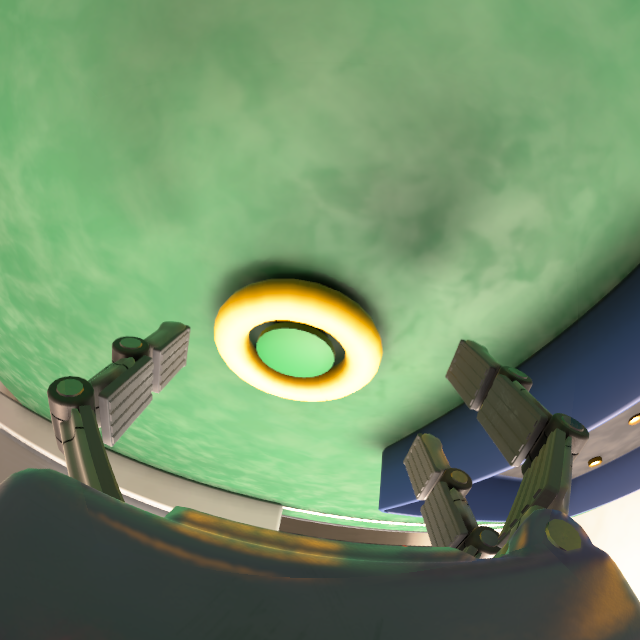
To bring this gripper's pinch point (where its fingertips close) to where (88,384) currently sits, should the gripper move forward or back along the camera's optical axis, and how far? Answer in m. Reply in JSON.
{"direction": "back", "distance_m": 0.066}

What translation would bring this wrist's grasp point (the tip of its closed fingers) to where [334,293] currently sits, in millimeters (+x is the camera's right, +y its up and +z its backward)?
(11, 43, -35)

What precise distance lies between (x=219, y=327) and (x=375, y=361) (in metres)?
0.099

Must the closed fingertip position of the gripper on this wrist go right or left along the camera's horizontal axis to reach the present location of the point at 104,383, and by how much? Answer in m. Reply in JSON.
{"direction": "left", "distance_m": 0.064}

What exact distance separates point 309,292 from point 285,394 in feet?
0.325

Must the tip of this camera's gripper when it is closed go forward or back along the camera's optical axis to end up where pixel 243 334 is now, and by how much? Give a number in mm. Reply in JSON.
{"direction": "forward", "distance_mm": 57}

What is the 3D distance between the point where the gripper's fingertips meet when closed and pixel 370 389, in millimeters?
131

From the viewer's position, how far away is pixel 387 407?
0.282 meters

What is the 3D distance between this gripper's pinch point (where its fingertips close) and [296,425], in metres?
0.209

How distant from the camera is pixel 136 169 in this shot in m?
0.145

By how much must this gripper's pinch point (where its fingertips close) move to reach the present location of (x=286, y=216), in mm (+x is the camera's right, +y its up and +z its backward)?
(-14, 81, -15)

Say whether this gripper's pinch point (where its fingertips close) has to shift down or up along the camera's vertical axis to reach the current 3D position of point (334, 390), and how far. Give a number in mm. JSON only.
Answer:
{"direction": "down", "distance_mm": 21}

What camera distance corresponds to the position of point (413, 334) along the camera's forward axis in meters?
0.209

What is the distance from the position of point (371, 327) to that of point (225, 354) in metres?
0.099

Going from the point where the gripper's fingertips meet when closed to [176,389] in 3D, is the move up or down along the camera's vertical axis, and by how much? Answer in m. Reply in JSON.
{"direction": "down", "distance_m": 0.045}

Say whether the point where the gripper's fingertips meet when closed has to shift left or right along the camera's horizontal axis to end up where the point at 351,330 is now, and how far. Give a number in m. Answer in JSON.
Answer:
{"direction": "right", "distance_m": 0.020}

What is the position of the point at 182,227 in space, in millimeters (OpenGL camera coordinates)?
(-78, 53, -171)

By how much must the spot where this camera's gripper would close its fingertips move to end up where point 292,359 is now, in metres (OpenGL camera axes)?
(-0.015, 0.003, -0.069)

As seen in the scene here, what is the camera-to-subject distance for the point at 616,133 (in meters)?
0.091

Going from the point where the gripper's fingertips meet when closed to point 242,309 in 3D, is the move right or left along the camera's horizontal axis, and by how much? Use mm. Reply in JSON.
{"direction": "left", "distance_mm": 41}
